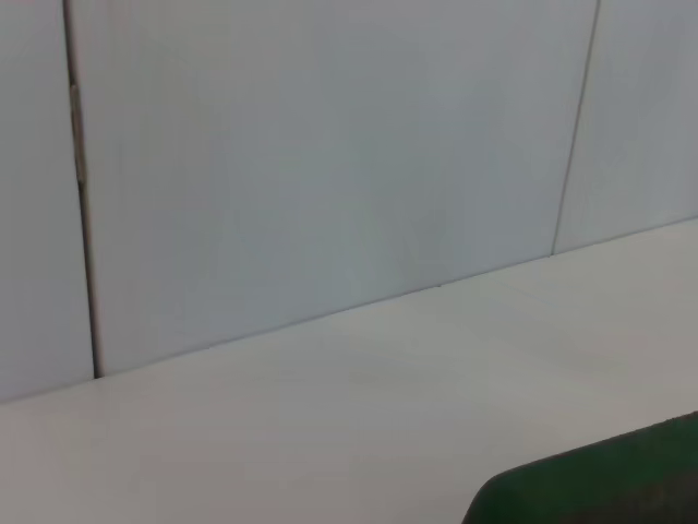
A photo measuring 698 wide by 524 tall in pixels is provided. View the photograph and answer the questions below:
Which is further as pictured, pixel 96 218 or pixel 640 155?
pixel 640 155

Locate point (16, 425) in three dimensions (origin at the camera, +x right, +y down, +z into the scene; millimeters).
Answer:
(-153, 76, 317)

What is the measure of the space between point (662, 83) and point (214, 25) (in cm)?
43.7

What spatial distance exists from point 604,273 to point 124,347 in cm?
39.5

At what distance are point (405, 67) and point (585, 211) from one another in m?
0.263

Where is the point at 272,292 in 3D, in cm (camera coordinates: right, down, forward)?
(-4.3, 1.7, 41.3)

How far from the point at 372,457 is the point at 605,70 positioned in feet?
1.272

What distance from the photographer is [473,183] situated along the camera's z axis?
0.490 meters

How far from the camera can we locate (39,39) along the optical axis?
29.1 centimetres

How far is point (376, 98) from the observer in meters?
0.408

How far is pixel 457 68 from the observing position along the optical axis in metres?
0.439

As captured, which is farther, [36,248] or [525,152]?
[525,152]

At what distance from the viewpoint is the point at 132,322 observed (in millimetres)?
363

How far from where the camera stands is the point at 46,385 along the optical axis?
34.5 centimetres

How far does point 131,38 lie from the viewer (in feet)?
1.019

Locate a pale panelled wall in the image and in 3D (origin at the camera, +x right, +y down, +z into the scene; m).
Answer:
(328, 153), at (-0.008, -0.067, 0.401)

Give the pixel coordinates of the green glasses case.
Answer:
(611, 480)

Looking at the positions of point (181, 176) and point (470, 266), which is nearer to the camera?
point (181, 176)

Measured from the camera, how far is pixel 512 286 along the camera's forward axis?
0.520 m
